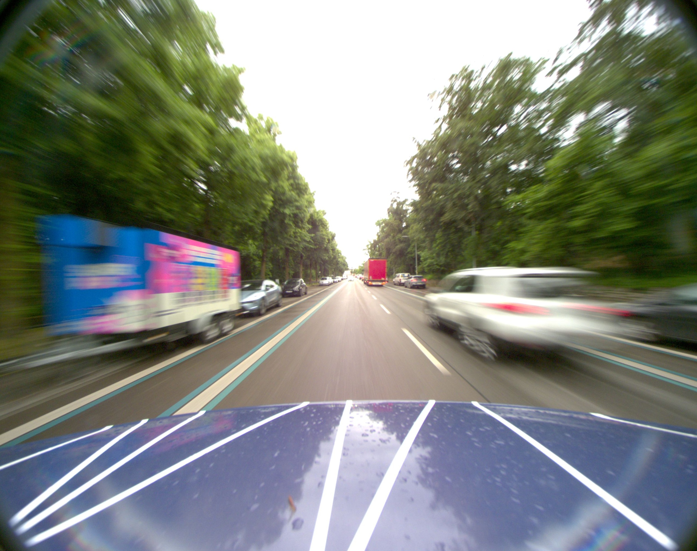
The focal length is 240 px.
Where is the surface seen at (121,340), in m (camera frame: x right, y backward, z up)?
(-4.16, -4.46, -1.13)

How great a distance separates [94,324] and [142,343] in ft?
3.08

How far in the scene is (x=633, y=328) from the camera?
8.70ft

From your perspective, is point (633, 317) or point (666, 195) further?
point (666, 195)

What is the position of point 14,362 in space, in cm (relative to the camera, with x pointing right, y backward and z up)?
(-657, -480, -165)

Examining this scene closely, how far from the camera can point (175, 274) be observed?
17.3ft

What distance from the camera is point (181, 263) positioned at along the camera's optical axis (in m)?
5.45

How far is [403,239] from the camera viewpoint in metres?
47.6

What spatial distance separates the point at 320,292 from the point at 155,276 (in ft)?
69.6

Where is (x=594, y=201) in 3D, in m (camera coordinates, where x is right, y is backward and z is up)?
(9.18, -9.20, 2.87)

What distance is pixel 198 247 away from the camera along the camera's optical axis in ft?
19.6

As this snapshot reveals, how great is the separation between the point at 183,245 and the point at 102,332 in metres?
2.18

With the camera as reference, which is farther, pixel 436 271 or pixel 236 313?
pixel 436 271

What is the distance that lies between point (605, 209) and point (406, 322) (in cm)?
944

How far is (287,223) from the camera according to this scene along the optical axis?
19534 mm

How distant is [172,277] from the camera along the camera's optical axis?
5161 millimetres

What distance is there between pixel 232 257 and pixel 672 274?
17.8 meters

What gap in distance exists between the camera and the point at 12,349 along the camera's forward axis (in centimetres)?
533

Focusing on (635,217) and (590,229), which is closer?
(635,217)

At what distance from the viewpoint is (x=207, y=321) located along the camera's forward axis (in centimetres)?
596

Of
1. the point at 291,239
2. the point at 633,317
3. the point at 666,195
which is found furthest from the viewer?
the point at 291,239

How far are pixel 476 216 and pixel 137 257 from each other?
73.4 ft

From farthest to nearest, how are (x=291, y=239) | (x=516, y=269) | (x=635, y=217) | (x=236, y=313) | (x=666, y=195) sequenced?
(x=291, y=239) → (x=516, y=269) → (x=635, y=217) → (x=666, y=195) → (x=236, y=313)
